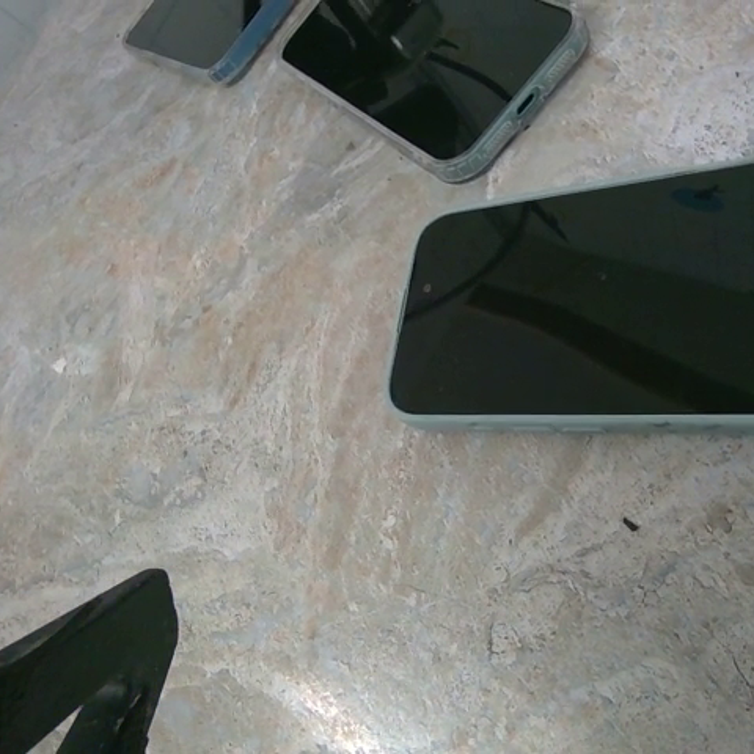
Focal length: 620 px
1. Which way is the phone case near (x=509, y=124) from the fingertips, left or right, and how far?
1.2 cm to the right.
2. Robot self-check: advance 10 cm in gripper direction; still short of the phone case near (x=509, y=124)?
Yes.
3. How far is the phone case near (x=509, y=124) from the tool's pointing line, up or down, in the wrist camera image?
5.9 cm up.
